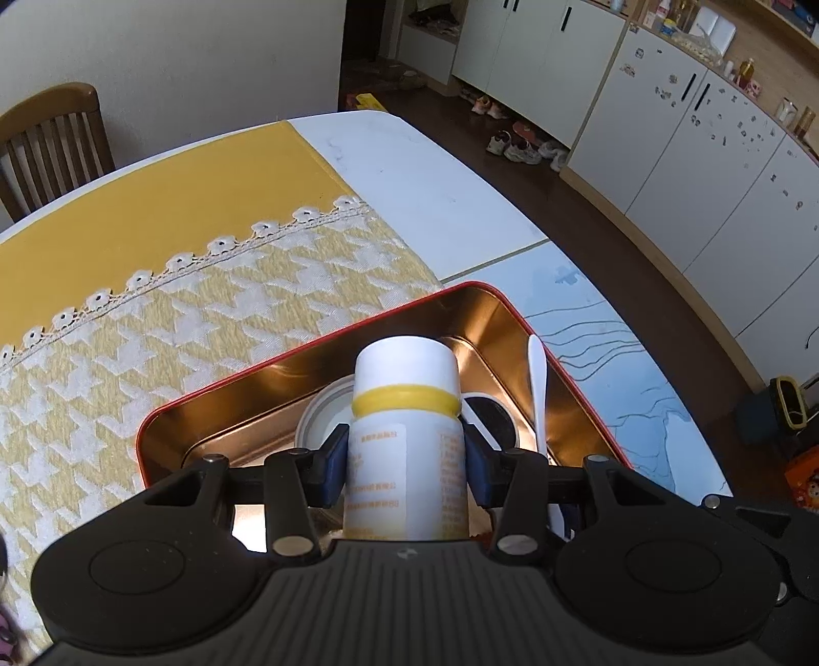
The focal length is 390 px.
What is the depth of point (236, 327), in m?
0.22
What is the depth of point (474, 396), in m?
0.21
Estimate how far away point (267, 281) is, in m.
0.24
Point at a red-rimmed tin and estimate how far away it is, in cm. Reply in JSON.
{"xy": [307, 349], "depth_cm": 15.6}
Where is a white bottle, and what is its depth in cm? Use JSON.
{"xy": [406, 435], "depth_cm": 11.8}
